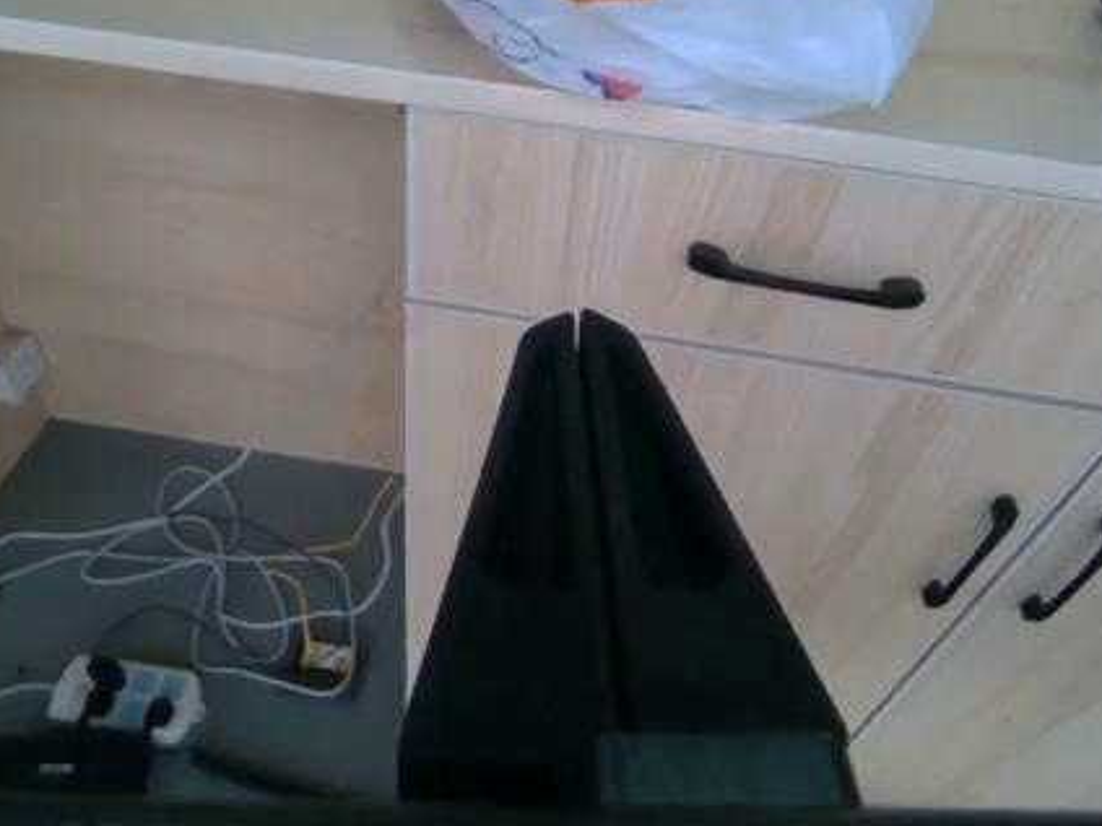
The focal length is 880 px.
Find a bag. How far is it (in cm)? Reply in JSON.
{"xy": [773, 37], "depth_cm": 36.0}
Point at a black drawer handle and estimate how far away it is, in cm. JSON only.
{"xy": [900, 294], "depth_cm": 48.0}
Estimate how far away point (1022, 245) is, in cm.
46.2
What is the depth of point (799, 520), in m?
0.641
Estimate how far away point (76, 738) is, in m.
1.098
